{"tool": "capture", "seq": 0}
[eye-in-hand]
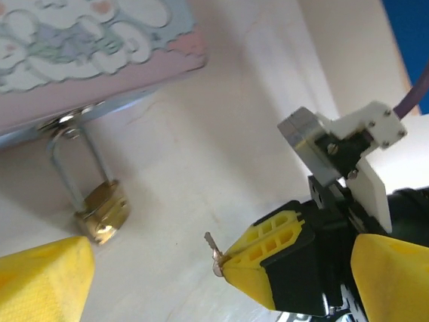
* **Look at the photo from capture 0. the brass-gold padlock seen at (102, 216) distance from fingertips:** 9.2 cm.
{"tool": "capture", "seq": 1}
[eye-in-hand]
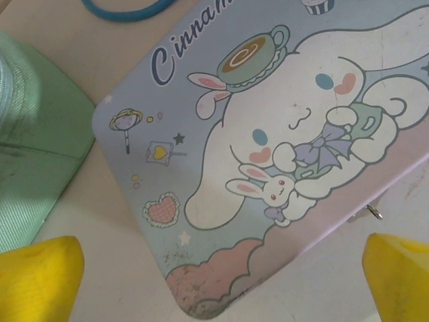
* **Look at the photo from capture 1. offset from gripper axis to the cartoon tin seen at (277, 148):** 2.3 cm to the right; 1.6 cm up.
